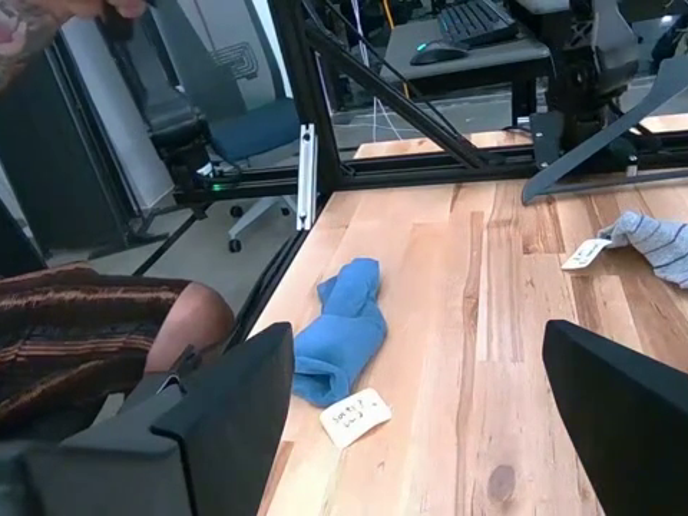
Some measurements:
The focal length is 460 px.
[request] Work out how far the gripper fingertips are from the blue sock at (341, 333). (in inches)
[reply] 11.9 inches
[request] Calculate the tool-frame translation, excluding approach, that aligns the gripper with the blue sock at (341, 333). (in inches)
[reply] 1.8 inches to the left and 5.8 inches down
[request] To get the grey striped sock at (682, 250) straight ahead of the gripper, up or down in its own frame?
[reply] down
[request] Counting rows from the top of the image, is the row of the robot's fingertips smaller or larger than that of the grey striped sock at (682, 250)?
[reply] larger
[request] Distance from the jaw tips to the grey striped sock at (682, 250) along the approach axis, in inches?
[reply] 11.9 inches
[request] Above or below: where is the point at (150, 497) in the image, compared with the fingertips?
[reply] below
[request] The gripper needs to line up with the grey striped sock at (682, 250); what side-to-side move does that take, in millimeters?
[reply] 264 millimeters to the right
